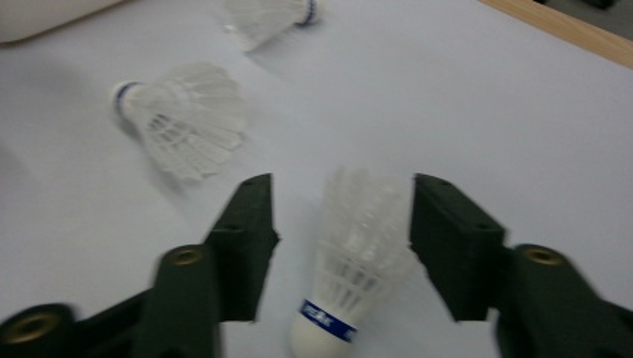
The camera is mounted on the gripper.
sensor-to-shuttlecock at x=356, y=254 distance	16.2 cm.
depth diff the surface at x=253, y=26 - the surface at x=78, y=237	10.3 cm.
the surface at x=332, y=117 camera range	22.1 cm.
